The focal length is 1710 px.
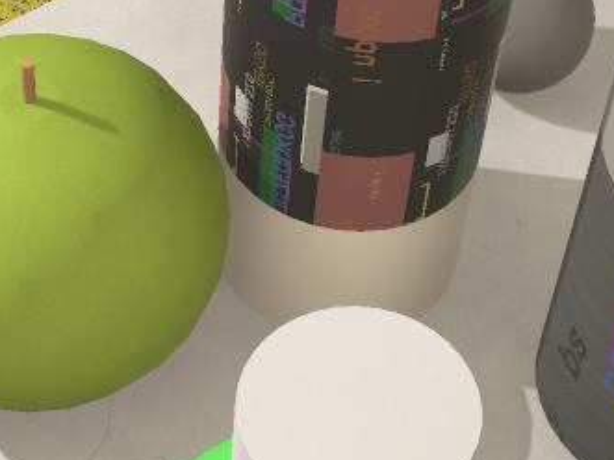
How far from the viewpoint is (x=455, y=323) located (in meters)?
0.41

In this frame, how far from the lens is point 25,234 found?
0.33 meters

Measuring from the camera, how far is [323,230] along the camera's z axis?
373 millimetres

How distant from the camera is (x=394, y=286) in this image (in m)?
0.39

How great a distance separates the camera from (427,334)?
21.7 centimetres
